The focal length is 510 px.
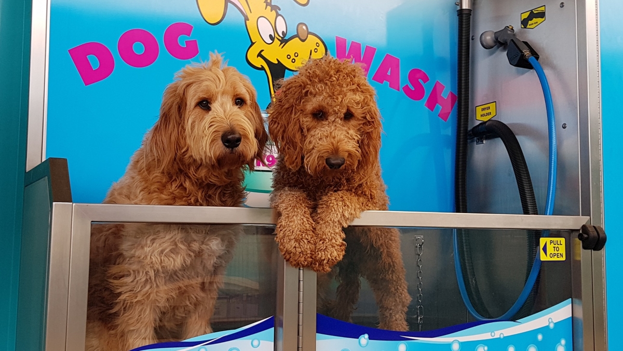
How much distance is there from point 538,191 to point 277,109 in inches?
44.0

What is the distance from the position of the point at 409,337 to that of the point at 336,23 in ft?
4.72

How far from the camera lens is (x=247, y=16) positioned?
213 cm

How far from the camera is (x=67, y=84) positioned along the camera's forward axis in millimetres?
1856

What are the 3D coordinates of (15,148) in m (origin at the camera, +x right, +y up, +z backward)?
(-1.08, 0.10, -1.84)

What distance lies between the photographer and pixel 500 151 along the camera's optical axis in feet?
7.21

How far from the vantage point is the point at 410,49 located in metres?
2.41

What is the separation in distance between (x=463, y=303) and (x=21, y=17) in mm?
1845

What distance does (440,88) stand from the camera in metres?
2.46

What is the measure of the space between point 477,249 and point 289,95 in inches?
29.3

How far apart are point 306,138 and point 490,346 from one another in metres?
0.84

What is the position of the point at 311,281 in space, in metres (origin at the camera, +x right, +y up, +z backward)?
(0.00, -0.28, -1.33)

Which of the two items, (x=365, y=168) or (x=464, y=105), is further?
(x=464, y=105)

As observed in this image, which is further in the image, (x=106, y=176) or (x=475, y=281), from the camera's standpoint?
(x=106, y=176)

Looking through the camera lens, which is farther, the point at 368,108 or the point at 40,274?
the point at 368,108

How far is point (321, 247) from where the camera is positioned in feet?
4.33

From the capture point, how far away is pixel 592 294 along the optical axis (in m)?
1.64

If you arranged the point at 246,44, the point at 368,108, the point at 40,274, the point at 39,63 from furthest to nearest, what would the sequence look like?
the point at 246,44
the point at 39,63
the point at 368,108
the point at 40,274

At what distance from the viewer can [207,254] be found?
1.31 meters

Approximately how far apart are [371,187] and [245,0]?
1.08 metres

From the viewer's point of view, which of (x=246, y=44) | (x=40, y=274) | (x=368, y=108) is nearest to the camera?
(x=40, y=274)

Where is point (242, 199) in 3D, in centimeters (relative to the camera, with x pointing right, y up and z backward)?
(-22, -8, -159)

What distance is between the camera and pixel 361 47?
7.63ft
